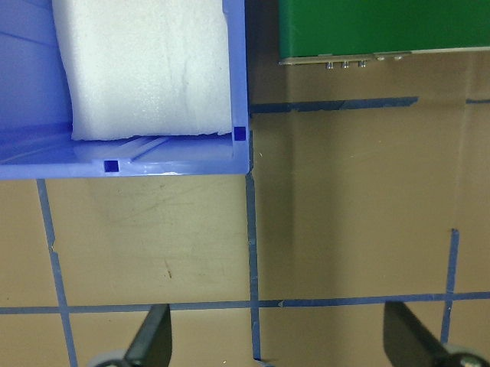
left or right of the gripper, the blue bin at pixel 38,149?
left
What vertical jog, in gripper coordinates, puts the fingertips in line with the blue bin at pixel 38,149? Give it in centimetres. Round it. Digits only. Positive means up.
7
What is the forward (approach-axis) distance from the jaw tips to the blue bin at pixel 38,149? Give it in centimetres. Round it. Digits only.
16
